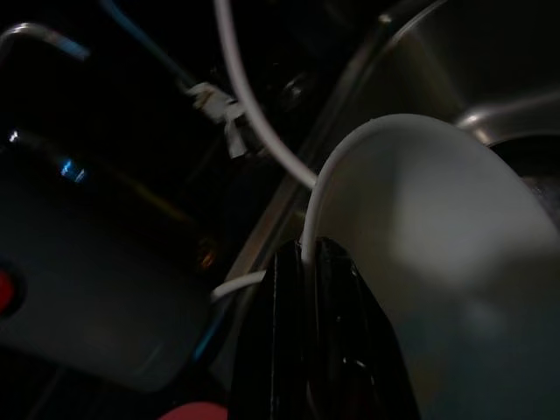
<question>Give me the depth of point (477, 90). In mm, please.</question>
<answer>446</answer>
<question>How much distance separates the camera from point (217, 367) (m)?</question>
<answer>0.315</answer>
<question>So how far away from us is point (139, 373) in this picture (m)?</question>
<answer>0.285</answer>
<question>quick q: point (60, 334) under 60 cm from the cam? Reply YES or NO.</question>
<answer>YES</answer>
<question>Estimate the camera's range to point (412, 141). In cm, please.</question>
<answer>13.6</answer>
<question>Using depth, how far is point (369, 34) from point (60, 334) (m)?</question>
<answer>0.473</answer>
